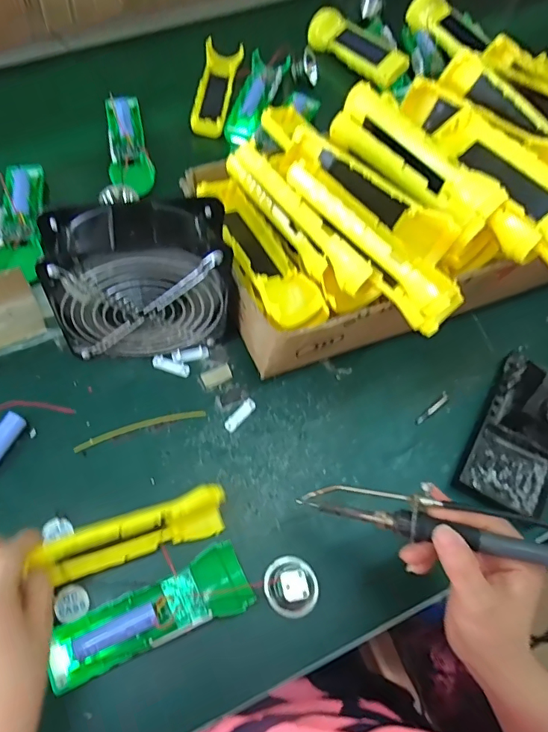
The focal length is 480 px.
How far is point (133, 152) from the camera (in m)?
0.58
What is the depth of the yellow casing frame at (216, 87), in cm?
65.3
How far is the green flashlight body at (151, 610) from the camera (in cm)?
37.1
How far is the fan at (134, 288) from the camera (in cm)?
42.6
